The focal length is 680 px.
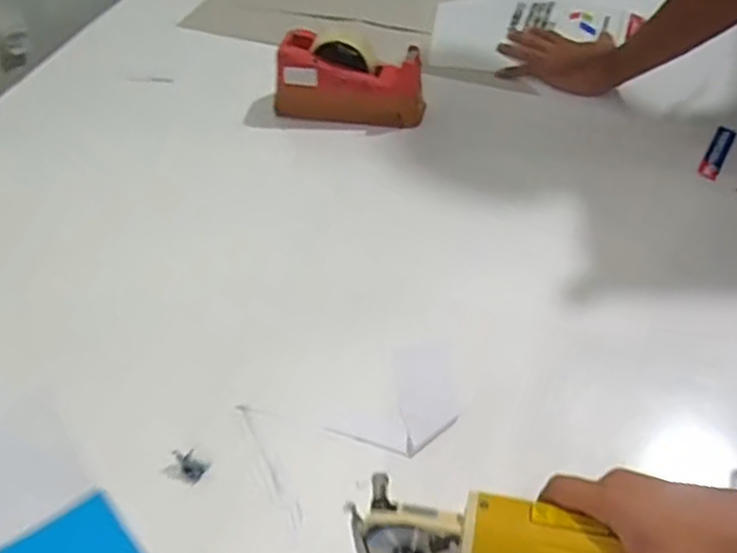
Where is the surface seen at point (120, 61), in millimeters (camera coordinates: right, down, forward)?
(-390, -339, 1064)

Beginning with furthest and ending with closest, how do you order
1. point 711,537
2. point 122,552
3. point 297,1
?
point 297,1 → point 122,552 → point 711,537

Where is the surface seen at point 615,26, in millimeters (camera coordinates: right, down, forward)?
(402, -407, 1101)

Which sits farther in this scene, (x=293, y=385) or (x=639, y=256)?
(x=639, y=256)

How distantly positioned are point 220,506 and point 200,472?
0.121 feet

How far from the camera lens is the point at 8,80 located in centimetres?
125.8

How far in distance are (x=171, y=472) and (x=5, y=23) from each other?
1.02 metres

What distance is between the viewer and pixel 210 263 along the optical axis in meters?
0.73

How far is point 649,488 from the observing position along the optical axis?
448 mm

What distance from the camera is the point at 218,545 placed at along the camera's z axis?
562mm

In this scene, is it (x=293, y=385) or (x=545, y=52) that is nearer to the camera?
(x=293, y=385)

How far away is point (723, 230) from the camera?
79.0 cm

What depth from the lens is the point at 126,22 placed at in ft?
3.66

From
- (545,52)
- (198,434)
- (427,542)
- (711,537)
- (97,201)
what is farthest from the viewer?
(545,52)

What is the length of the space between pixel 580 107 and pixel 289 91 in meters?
0.40

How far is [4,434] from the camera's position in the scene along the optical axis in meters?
0.62

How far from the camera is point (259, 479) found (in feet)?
1.97

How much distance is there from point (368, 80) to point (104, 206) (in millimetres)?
370

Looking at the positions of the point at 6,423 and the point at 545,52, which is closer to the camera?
the point at 6,423

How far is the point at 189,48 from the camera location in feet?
3.64

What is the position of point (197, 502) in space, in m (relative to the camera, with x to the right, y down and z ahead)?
(-0.149, 0.196, 0.587)

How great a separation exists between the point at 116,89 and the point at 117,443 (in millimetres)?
619

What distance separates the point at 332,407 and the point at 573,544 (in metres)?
0.27
